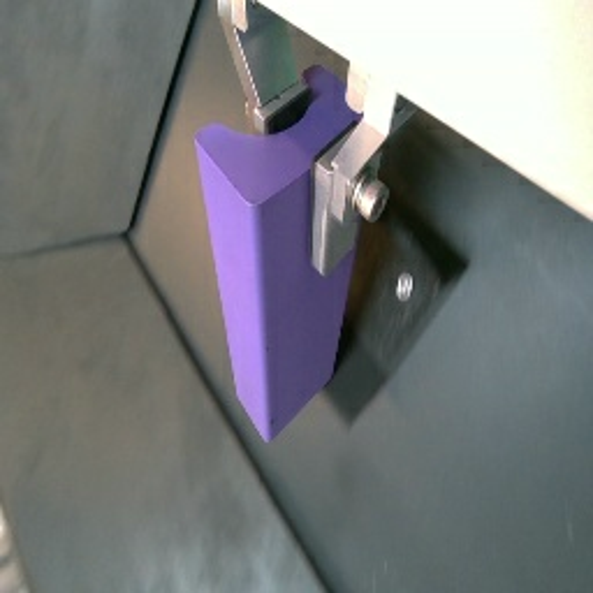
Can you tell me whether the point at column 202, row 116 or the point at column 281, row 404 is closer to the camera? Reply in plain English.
Looks like the point at column 281, row 404.
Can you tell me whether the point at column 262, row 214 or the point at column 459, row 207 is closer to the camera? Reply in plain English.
Looks like the point at column 262, row 214.
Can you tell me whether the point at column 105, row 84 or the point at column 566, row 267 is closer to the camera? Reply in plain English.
Looks like the point at column 566, row 267.
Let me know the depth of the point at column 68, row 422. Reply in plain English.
Its depth is about 36.1 cm.
